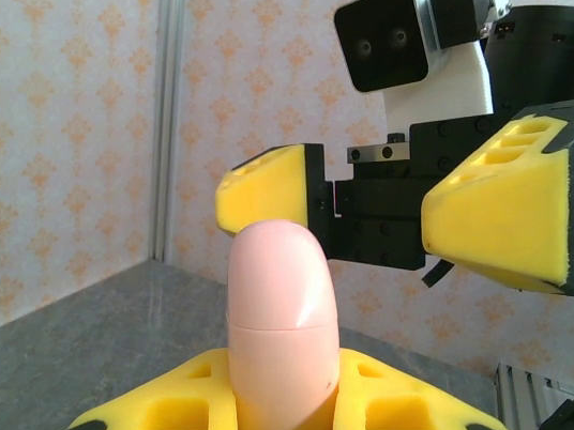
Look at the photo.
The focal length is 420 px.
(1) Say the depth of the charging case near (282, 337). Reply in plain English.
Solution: The estimated depth of the charging case near (282, 337) from the camera is 2.6 in.
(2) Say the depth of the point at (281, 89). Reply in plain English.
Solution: In this image, the depth of the point at (281, 89) is roughly 30.7 in.
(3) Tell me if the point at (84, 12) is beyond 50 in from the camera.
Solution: no
